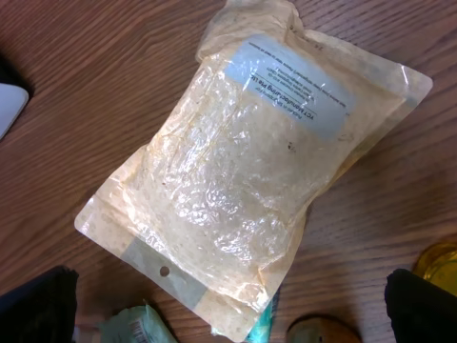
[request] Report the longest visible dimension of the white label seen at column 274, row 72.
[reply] Roughly 3.0 in
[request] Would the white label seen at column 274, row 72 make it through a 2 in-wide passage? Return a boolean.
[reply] True
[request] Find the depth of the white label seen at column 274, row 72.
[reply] Roughly 7.2 in
